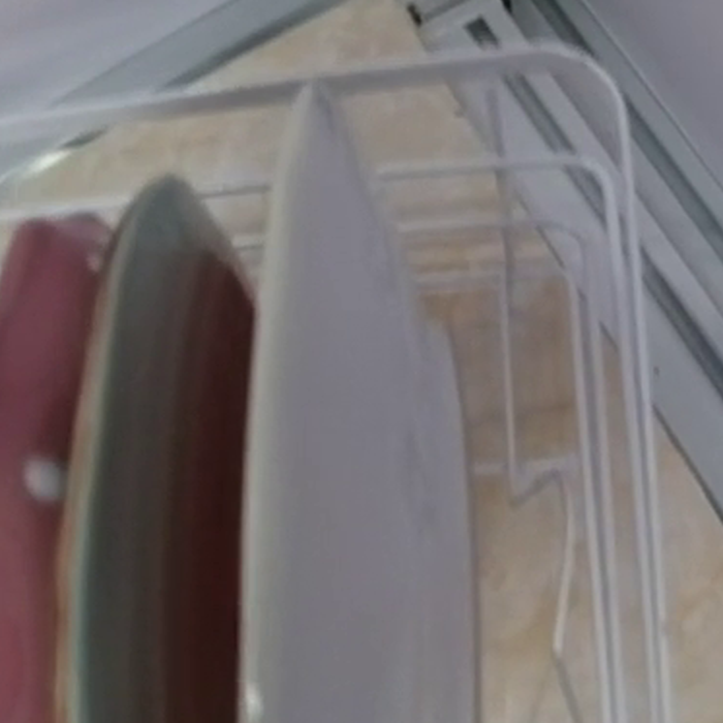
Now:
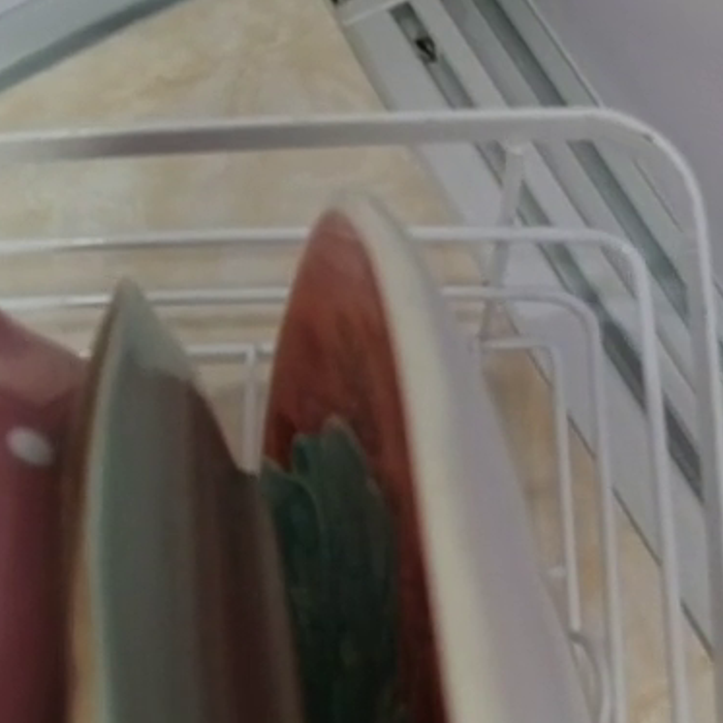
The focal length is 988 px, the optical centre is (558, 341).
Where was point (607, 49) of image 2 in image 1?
[652, 43]
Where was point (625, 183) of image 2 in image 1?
[674, 158]
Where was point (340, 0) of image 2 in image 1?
[423, 21]
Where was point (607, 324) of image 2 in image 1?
[656, 276]
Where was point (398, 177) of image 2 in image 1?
[471, 159]
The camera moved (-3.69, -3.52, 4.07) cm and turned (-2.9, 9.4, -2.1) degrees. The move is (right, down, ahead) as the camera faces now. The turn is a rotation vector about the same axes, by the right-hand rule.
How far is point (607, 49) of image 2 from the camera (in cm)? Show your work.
In image 1: (652, 43)
Lens distortion: too large to triangulate
Depth ≈ 32.8 cm
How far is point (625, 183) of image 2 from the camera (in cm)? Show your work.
In image 1: (674, 158)
Lens distortion: small
With the camera's turn undone = (674, 158) rotated by (2.9, -9.4, 2.1) degrees = (519, 108)
Shift in x = 519 - 625 = -106 px
Pixels from centre = 519 - 558 = -39 px
Depth = (focal length × move right - pixels from centre × move ahead) / shift = (988 × (-3.69) - (-39) × 4.07) / (-106) = (-3645.72 - (-158.73)) / (-106) = -3486.99 / (-106) = 32.9 cm
